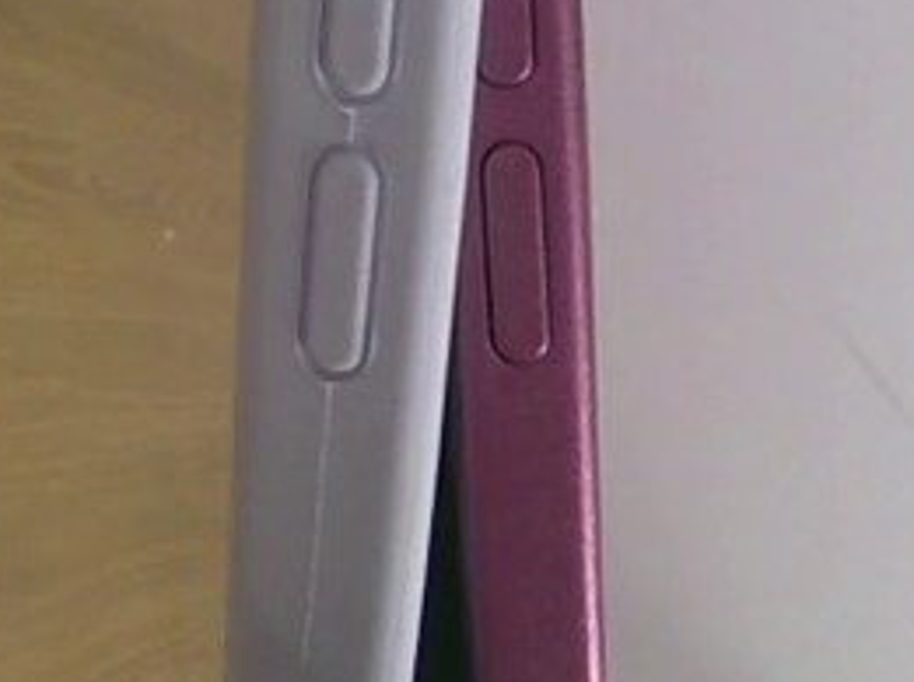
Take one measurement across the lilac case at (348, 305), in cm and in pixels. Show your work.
True span ≈ 1.1 cm
Edges: (242, 301), (452, 309)
Apparent span = √((452 - 242)² + (309 - 301)²) = 210 px
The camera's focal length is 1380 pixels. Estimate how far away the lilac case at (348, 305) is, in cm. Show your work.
Distance = focal length × true span / apparent span = 1380 × 1.1 / 210 = 7.2 cm
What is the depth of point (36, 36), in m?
0.511
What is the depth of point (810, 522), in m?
0.731
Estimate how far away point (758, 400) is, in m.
0.741
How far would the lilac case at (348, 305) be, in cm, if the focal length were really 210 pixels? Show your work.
Distance = focal length × true span / apparent span = 210 × 1.1 / 210 = 1.1 cm
